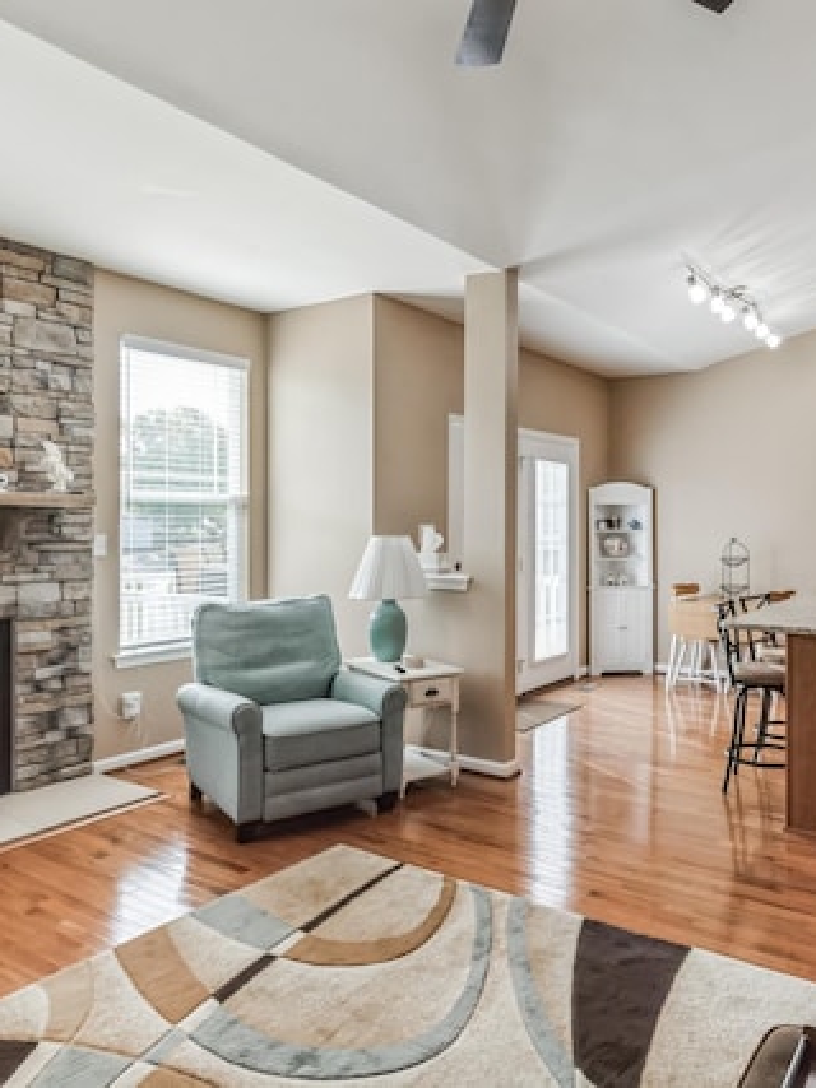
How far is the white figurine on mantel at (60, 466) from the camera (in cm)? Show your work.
Edge pixels: (43, 440), (69, 492)
Real size ≈ 29.0 cm
Size in pixels = √((69 - 43)² + (492 - 440)²) = 58 px
Focal length ≈ 810 px
Distance = focal length × real size / size in pixels = 810 × 29.0 / 58 = 405.0 cm
